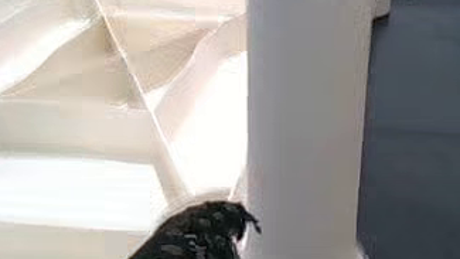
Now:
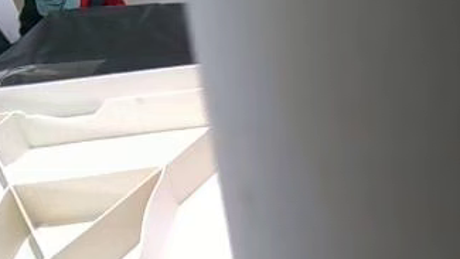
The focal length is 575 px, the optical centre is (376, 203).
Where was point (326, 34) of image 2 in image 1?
out of view
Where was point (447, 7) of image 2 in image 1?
out of view
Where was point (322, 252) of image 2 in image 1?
out of view
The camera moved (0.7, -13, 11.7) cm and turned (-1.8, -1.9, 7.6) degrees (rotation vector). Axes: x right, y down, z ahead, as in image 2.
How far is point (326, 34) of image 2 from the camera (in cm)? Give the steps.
Match in image 1: out of view, so can't triangulate
Depth by eye ≈ 4.3 cm
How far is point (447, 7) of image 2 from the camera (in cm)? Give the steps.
Match in image 1: out of view, so can't triangulate
Depth by eye ≈ 4.0 cm
